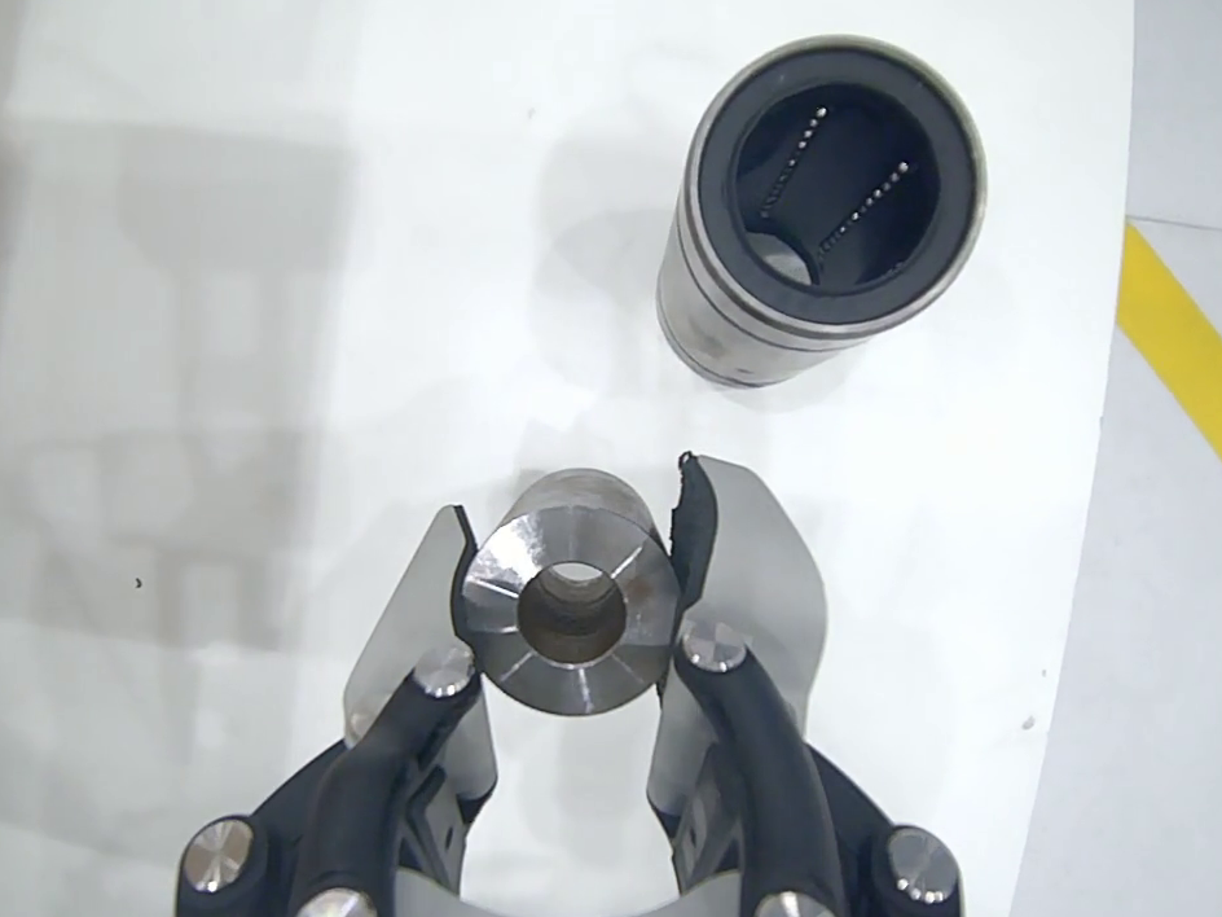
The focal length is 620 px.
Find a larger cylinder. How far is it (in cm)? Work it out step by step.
Position in the image: (719, 294)
Endpoints: (681, 184), (970, 252)
Span in pixels = sqrt((970 - 681)^2 + (252 - 184)^2) = 297 px
Physical span ≈ 5.0 cm
Distance = focal length * physical span / span in pixels = 620 * 5.0 / 297 = 10.4 cm
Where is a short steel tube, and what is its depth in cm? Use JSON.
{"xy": [497, 580], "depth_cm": 10.0}
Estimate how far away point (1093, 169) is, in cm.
16.1
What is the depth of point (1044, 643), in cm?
17.3
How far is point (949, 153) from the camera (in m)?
0.10
